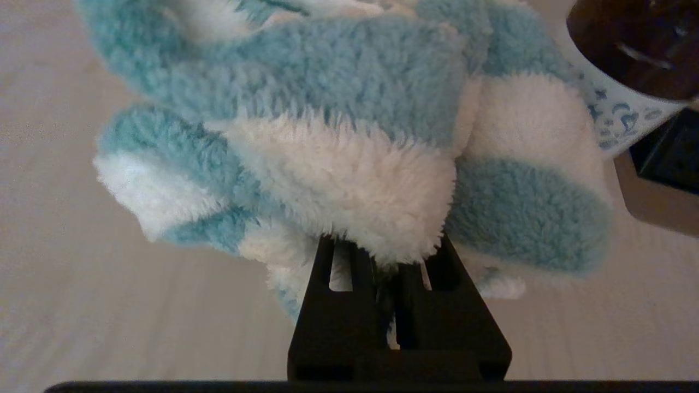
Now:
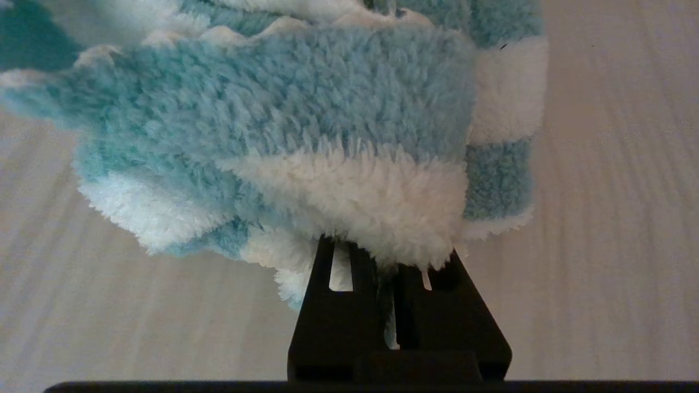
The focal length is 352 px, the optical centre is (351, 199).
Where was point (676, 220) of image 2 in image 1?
out of view
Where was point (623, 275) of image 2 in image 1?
out of view
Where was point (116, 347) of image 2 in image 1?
out of view
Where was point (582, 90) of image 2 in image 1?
[648, 356]
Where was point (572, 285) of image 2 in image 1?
out of view
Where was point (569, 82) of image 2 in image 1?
[634, 344]
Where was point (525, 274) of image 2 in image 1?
out of view
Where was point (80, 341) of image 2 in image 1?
out of view
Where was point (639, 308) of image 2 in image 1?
out of view
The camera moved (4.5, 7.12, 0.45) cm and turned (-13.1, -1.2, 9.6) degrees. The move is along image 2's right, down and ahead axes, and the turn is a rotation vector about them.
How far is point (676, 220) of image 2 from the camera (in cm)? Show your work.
In image 1: out of view, so can't triangulate
Depth ≈ 16.7 cm
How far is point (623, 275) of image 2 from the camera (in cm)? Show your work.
In image 1: out of view, so can't triangulate
Depth ≈ 15.7 cm
